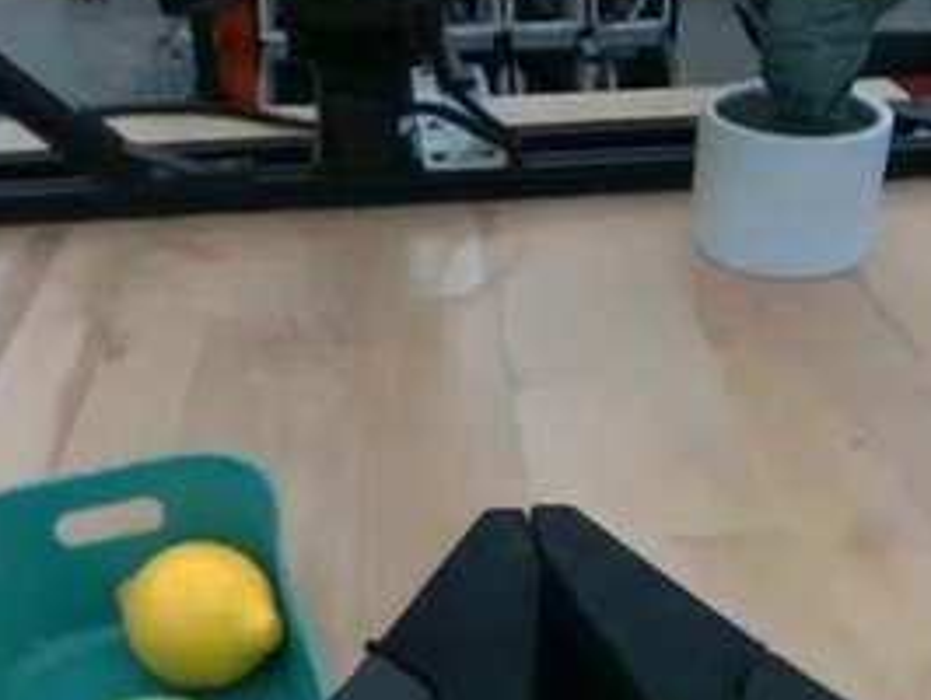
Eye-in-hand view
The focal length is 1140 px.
If the image were flipped top-to-bottom, would the lemon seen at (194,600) lie to the left or right of the teal tupperware? Answer: right
If you sort the lemon and the teal tupperware by x ascending, which is at index 0, the lemon or the teal tupperware? Answer: the teal tupperware
